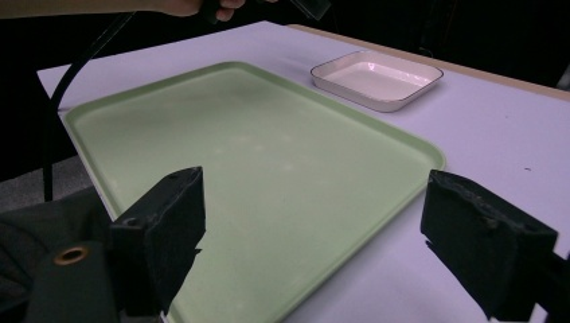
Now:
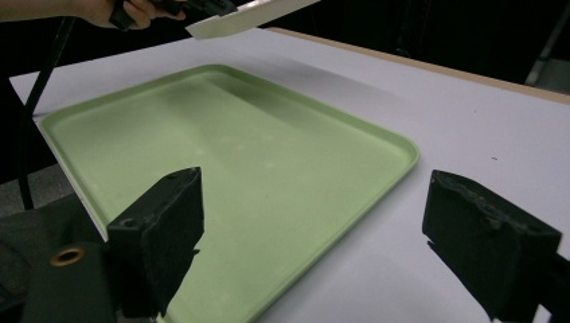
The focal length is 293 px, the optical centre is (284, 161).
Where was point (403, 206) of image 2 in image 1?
hidden
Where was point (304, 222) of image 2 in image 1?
[322, 229]
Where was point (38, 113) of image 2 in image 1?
[63, 107]
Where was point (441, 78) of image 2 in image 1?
[469, 81]
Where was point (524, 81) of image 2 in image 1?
[556, 84]
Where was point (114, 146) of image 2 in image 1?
[134, 142]
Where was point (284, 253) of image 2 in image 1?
[301, 261]
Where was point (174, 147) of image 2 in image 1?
[192, 145]
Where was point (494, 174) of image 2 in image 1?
[526, 186]
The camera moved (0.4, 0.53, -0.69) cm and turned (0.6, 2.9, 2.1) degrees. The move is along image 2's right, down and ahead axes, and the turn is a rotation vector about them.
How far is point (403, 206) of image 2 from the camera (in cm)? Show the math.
Same point in image 1: hidden, so can't triangulate
Estimated depth ≈ 24.6 cm
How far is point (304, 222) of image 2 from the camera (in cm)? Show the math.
Same point in image 1: (322, 229)
Lens distortion: small
Without the rotation = (322, 229) rotated by (-0.6, -2.9, -2.1) degrees = (310, 231)
Parallax in y = 231 − 222 = 9 px, too small to triangulate
Estimated depth ≈ 23.1 cm
